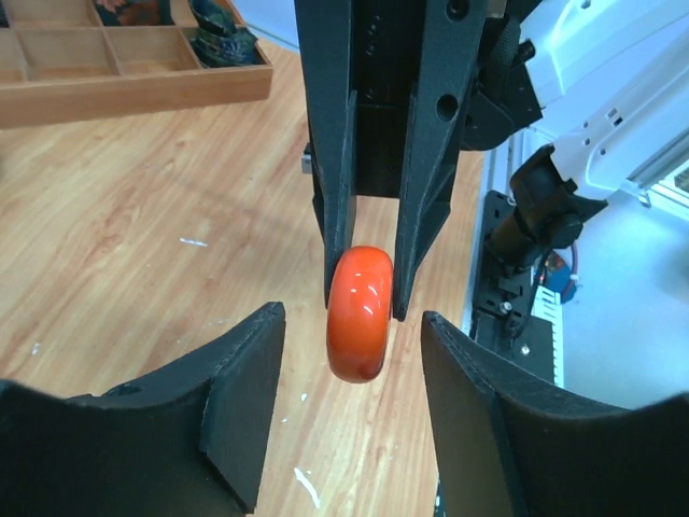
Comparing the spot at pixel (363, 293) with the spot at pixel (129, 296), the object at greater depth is the spot at pixel (129, 296).
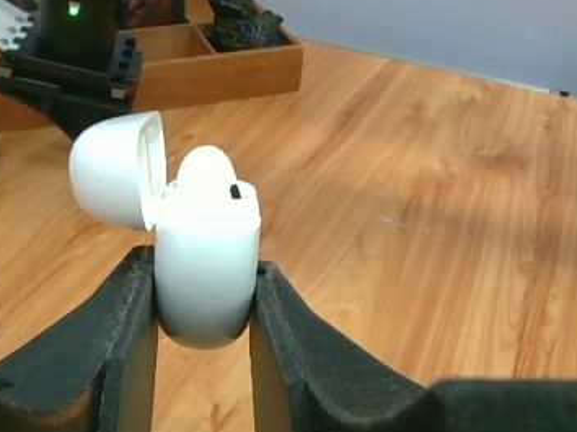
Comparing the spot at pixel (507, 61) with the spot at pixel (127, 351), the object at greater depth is the spot at pixel (507, 61).
